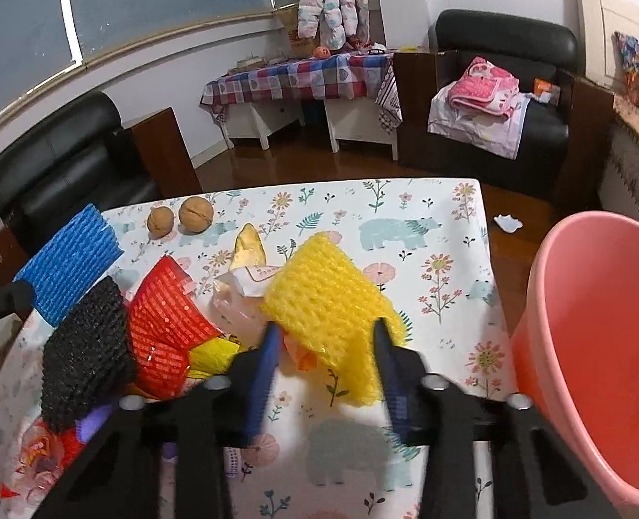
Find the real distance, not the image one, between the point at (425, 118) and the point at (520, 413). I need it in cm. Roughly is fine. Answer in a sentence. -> The real-world distance between the point at (425, 118) and the point at (520, 413) is approximately 124cm.
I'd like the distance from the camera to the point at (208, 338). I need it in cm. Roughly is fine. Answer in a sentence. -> Judging by eye, the point at (208, 338) is 16cm from the camera.
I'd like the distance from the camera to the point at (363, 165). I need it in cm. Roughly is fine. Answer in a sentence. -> The distance from the camera to the point at (363, 165) comes out to 139cm.
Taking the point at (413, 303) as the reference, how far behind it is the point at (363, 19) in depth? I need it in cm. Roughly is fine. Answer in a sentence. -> The depth gap between the point at (413, 303) and the farther point at (363, 19) is 101cm.
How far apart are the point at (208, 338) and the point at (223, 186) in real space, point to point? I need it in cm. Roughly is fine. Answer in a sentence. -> The point at (208, 338) and the point at (223, 186) are 154cm apart.
